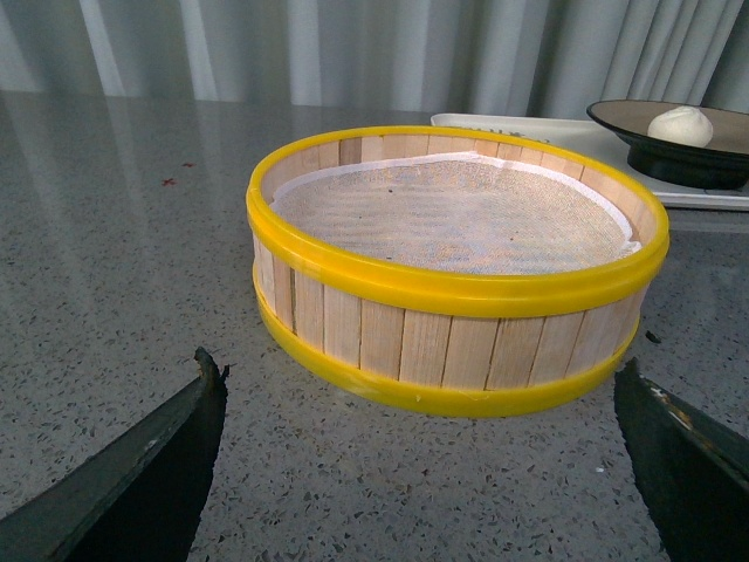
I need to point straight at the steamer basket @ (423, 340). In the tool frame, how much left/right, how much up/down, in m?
right: 0.010 m; down: 0.038 m
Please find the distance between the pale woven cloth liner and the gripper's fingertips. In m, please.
0.229 m
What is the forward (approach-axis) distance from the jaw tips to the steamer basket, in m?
0.068 m
